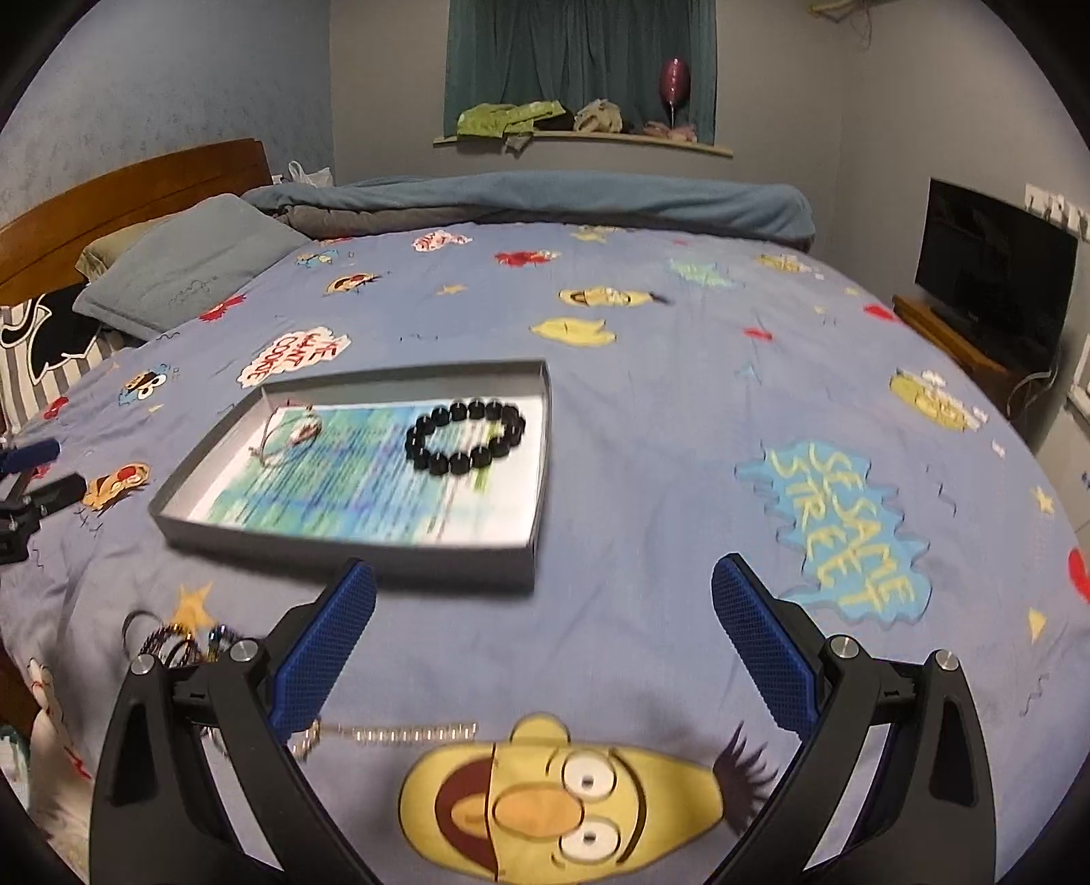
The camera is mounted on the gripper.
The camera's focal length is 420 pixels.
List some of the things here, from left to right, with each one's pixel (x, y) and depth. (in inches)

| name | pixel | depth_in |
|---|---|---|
| black bead bracelet | [457, 463] | 11.0 |
| yellow-green cloth | [483, 120] | 67.9 |
| gray shallow box | [511, 566] | 7.6 |
| folded blue blanket | [781, 213] | 35.7 |

